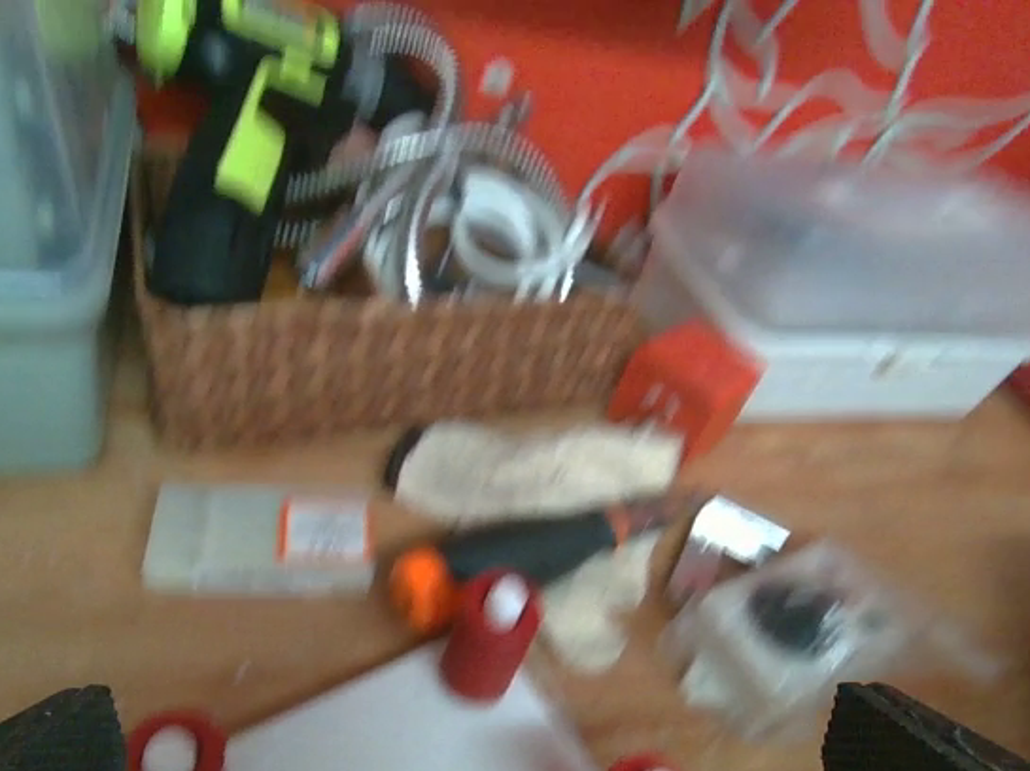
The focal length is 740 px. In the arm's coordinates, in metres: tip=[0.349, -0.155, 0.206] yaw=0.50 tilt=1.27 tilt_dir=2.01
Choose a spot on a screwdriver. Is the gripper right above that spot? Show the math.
Screwdriver: at (539, 548)
Spot straight below the gripper: below the image
Error right in the image ~ 0.063 m
Error up in the image ~ 0.169 m
Image right, in the arm's axes = (cos(yaw), sin(yaw)) = (cos(0.50), sin(0.50)) = (0.878, 0.479)
Image up, in the arm's axes = (-sin(yaw), cos(yaw)) = (-0.479, 0.878)
Move = error right * image right + error up * image up = 0.063 * (0.878, 0.479) + 0.169 * (-0.479, 0.878) = (-0.026, 0.179) m
New position = tip + move = (0.349, -0.155) + (-0.026, 0.179) = (0.323, 0.024) m
Distance to move = sqrt((-0.026)**2 + 0.179**2) = 0.181 m
Lined up (within 0.02 m)? 0.181 >= 0.02, so no
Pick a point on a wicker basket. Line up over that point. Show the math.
Wicker basket: at (278, 369)
Spot straight below the gripper: below the image
Error right in the image ~ -0.067 m
Error up in the image ~ 0.237 m
Image right, in the arm's axes = (cos(yaw), sin(yaw)) = (cos(0.50), sin(0.50)) = (0.878, 0.479)
Image up, in the arm's axes = (-sin(yaw), cos(yaw)) = (-0.479, 0.878)
Move = error right * image right + error up * image up = -0.067 * (0.878, 0.479) + 0.237 * (-0.479, 0.878) = (-0.172, 0.176) m
New position = tip + move = (0.349, -0.155) + (-0.172, 0.176) = (0.177, 0.021) m
Distance to move = sqrt((-0.172)**2 + 0.176**2) = 0.246 m
Lined up already (within 0.02 m)? 0.246 >= 0.02, so no
